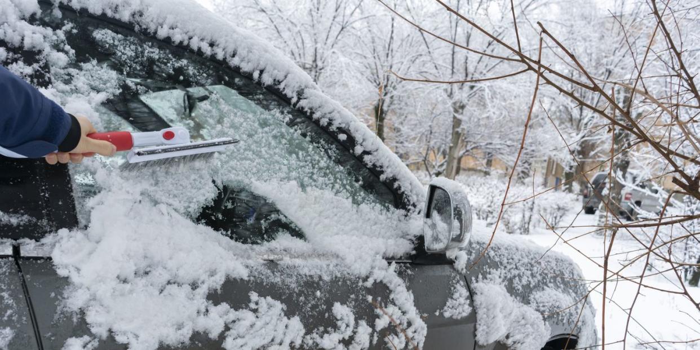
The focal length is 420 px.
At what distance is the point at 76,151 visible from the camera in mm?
1170

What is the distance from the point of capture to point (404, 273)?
1.62m

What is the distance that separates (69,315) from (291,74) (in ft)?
3.24

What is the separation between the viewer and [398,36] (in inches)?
495

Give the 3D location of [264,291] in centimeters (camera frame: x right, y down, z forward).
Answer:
(-27, 37, 133)

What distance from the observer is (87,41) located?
51.2 inches

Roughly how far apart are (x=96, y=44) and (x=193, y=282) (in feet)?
2.62

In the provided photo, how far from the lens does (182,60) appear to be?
1.42 metres

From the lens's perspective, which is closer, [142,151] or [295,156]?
[142,151]

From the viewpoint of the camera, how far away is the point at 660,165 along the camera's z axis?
5.68m

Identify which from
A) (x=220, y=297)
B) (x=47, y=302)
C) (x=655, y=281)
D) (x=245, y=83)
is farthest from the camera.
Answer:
(x=655, y=281)

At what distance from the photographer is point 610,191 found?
1.17 m

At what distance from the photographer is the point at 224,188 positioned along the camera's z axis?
4.74 ft

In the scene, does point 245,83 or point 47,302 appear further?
point 245,83

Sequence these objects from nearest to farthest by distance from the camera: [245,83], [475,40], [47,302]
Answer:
[47,302] → [245,83] → [475,40]

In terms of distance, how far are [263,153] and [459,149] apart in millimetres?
12064

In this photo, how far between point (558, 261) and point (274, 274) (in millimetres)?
1654

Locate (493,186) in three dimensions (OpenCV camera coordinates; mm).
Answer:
(4085, 321, 12023)

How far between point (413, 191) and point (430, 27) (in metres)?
11.0

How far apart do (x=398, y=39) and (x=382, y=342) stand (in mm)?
12062

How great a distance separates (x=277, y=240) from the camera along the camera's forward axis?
59.5 inches

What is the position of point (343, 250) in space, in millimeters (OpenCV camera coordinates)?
(-24, 274, 1532)

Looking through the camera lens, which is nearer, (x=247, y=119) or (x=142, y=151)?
(x=142, y=151)
